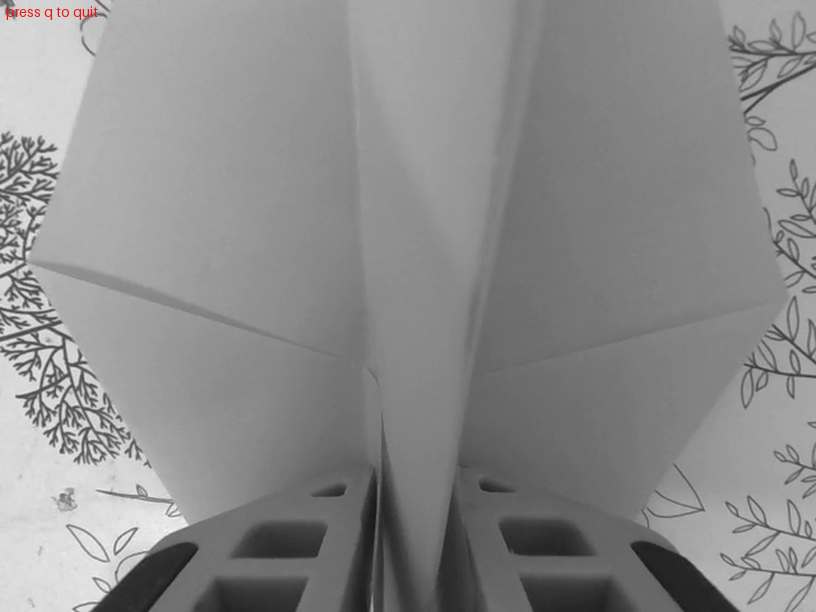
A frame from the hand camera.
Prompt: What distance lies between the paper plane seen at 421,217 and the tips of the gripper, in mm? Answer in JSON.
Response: {"answer_mm": 52}

